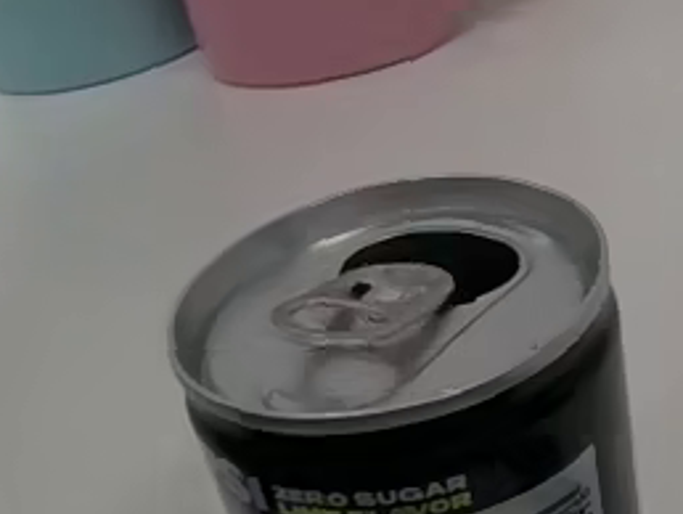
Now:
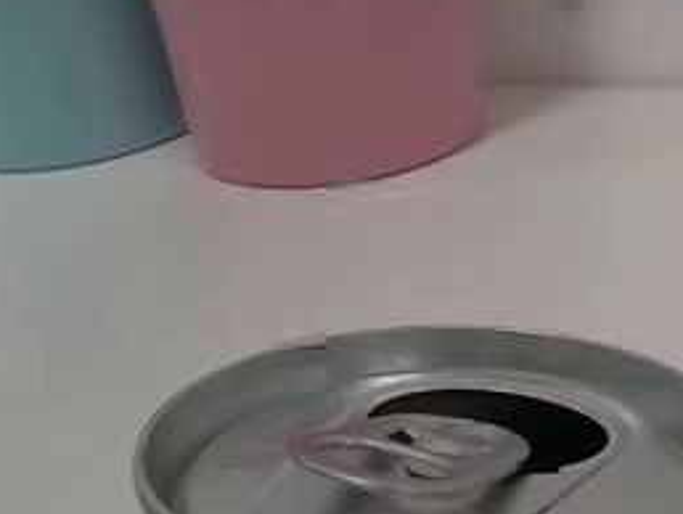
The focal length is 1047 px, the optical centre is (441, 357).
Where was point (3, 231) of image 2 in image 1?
[38, 144]
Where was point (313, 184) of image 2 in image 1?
[315, 81]
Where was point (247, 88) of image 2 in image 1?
out of view
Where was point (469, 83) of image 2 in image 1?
out of view
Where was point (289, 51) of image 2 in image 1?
out of view
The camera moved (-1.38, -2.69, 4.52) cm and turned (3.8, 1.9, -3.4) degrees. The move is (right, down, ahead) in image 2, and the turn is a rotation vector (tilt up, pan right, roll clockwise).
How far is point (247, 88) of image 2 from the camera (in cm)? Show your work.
Same point in image 1: out of view, so can't triangulate
Depth by eye ≈ 44.6 cm
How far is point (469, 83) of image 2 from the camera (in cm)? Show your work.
Same point in image 1: out of view, so can't triangulate
Depth by eye ≈ 48.3 cm
